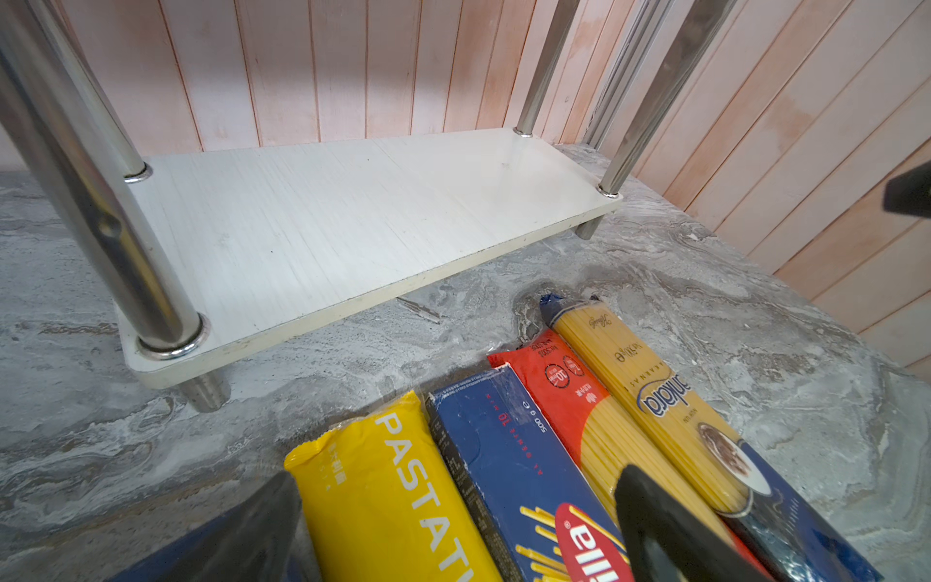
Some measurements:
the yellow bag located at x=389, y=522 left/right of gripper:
Left.
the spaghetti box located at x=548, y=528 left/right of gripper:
Right.
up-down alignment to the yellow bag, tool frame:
Down by 89 millimetres.
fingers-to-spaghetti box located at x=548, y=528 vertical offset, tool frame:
Down by 98 millimetres.
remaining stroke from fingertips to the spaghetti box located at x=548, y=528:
45 millimetres.
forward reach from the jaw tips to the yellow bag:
43 millimetres.
